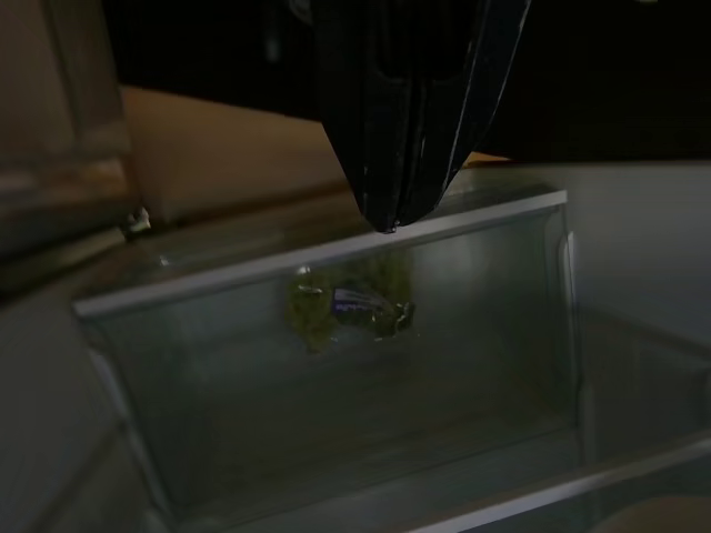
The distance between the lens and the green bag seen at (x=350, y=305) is 560mm.
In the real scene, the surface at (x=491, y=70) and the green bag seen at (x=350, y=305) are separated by 497mm, point to point.
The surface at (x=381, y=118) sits 75mm from the camera.
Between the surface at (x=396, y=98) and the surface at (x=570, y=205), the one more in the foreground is the surface at (x=396, y=98).
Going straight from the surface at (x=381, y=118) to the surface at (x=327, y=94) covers 10mm.
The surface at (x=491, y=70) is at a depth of 72mm.
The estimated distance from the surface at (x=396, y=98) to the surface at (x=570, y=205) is 445mm.
